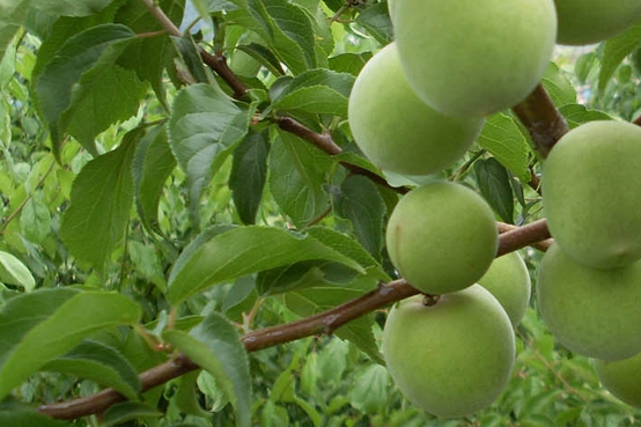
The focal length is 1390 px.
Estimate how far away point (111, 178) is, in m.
0.484
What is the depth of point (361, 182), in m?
0.486
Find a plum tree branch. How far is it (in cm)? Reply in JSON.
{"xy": [280, 330], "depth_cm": 40.3}
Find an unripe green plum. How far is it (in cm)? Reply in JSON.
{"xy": [474, 30], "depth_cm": 33.1}
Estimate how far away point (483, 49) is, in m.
0.332
